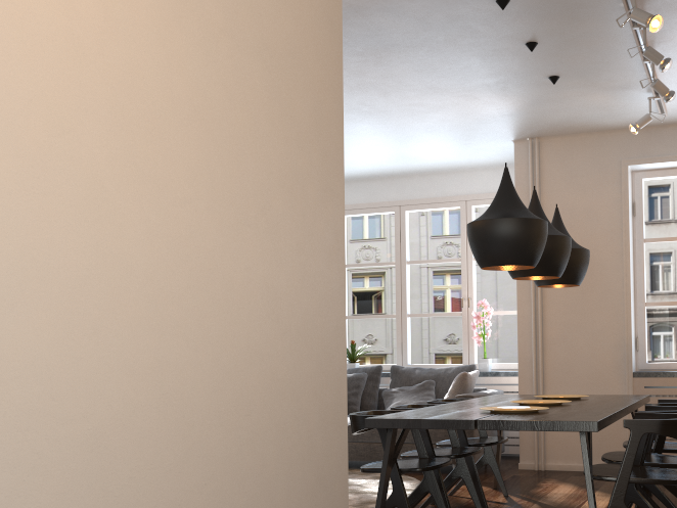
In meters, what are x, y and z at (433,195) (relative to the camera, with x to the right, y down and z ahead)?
(0.94, -0.57, 8.99)

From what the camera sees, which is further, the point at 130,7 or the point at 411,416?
the point at 411,416

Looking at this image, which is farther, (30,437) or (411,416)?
(411,416)

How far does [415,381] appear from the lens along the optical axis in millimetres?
8146

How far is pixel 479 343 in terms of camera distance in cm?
847

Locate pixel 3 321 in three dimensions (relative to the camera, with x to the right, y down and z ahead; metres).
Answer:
(-0.53, 0.11, 1.45)

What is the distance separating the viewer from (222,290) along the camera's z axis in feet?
6.73

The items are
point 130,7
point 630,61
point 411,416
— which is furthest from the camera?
point 630,61

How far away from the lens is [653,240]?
7406mm

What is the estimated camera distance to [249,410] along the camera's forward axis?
2.12m

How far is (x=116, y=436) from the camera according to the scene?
1.68 metres

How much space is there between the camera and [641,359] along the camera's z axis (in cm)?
733

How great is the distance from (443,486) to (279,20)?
3.27m

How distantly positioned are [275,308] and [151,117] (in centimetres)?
62

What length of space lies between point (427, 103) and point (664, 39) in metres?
1.83

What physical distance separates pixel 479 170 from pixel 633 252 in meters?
1.92

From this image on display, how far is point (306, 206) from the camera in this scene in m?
2.47

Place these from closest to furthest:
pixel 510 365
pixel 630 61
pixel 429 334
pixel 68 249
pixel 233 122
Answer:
pixel 68 249 < pixel 233 122 < pixel 630 61 < pixel 510 365 < pixel 429 334

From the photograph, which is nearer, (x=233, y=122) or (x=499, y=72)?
(x=233, y=122)

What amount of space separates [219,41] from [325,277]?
2.43 feet

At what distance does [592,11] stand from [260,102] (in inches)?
125

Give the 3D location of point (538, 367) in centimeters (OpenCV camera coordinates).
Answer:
(167, 95, 744)

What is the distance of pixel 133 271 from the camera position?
5.78 feet
